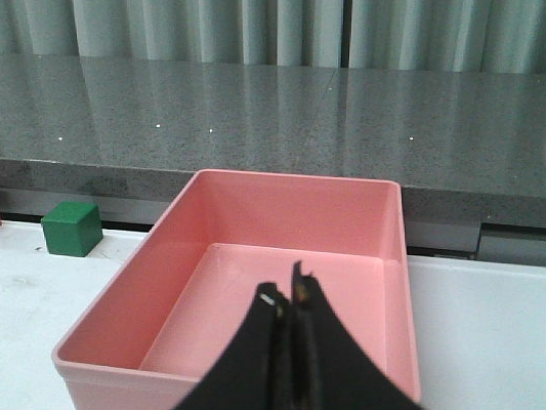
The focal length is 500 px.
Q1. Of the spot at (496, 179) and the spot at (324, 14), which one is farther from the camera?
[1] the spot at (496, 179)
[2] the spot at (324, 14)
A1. [2]

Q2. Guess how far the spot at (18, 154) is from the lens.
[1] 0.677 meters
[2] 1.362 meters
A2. [1]

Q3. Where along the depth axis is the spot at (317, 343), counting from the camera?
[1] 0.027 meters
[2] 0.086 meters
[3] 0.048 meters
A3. [2]

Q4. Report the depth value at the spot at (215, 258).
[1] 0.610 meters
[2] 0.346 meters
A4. [1]

